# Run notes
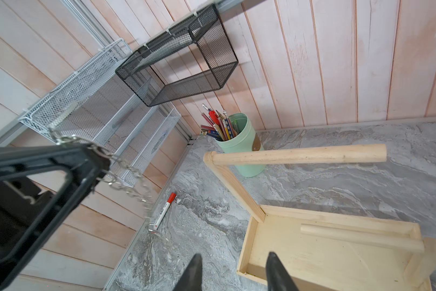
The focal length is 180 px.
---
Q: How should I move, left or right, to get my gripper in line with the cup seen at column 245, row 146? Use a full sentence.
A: To line up with the cup seen at column 245, row 146, the gripper must shift right.
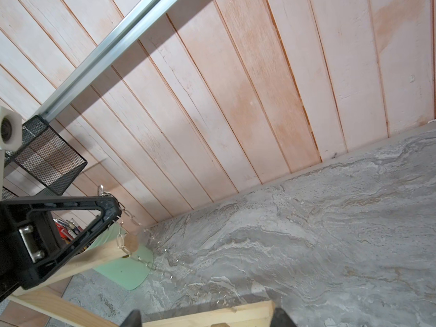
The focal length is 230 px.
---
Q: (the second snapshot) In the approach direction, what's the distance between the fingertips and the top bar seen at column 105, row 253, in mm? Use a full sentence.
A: Projected onto the approach axis, the distance from the fingertips to the top bar seen at column 105, row 253 comes to 110 millimetres.
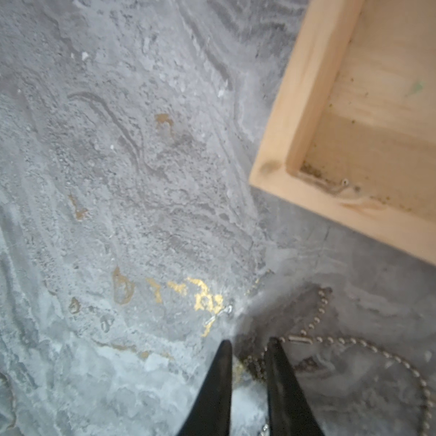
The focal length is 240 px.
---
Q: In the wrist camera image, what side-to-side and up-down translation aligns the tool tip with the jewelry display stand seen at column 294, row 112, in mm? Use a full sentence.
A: The end effector points straight at the jewelry display stand seen at column 294, row 112 after shifting 9 millimetres right and 82 millimetres up.
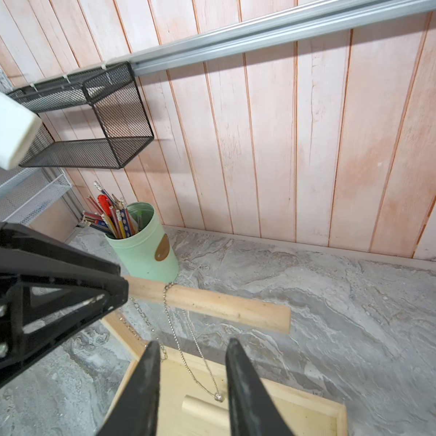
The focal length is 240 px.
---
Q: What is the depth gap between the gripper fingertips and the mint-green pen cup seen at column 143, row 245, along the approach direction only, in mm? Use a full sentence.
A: Depth-wise, along the approach, the mint-green pen cup seen at column 143, row 245 lies in front of the fingers by 317 millimetres.
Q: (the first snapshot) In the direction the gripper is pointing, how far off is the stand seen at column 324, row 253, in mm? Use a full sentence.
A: The approach depth from the fingertips to the stand seen at column 324, row 253 is about 187 millimetres.
